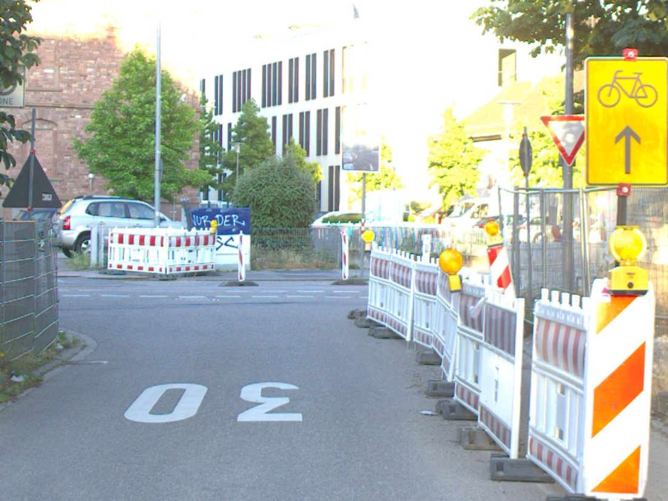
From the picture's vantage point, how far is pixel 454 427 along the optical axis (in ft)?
52.2

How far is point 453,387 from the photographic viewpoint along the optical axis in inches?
749

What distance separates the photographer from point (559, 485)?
41.0 ft

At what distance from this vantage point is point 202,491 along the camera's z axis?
11.8 m

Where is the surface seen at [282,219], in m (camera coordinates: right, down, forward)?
(-1.38, -0.83, 55.93)

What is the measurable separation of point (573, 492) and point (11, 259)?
891 centimetres

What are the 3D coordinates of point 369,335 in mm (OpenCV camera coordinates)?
(471, 1114, 27569)

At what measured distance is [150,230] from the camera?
50257 millimetres

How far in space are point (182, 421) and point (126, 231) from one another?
40373mm

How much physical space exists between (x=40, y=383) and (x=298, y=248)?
35417 mm

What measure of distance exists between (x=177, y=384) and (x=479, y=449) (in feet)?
18.9

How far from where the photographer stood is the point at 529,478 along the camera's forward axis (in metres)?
12.6

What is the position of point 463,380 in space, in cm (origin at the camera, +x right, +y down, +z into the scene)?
(119, 119, 1911)

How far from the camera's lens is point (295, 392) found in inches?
737

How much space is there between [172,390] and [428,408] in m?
2.84

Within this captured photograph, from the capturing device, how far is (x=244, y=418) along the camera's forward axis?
1624 centimetres

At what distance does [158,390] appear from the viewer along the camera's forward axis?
18859 millimetres
